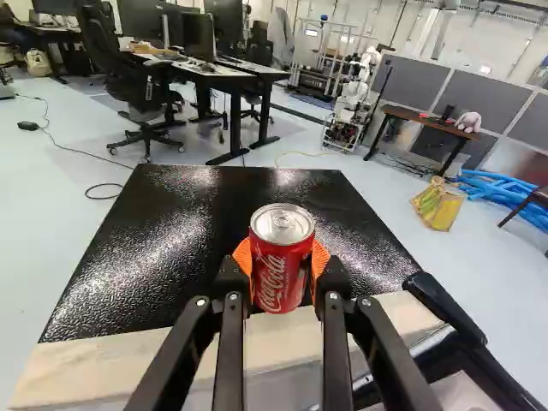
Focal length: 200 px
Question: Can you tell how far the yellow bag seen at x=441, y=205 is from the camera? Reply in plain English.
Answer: Depth: 5.7 feet.

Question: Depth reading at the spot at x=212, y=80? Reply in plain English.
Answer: Approximately 4.8 feet.

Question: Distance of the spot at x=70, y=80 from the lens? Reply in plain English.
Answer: Approximately 10.8 feet.

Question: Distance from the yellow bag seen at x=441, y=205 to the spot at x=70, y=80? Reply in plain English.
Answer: Just about 18.4 feet.

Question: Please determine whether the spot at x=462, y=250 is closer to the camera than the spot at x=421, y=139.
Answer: Yes

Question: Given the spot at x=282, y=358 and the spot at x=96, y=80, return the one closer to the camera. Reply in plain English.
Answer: The spot at x=282, y=358.

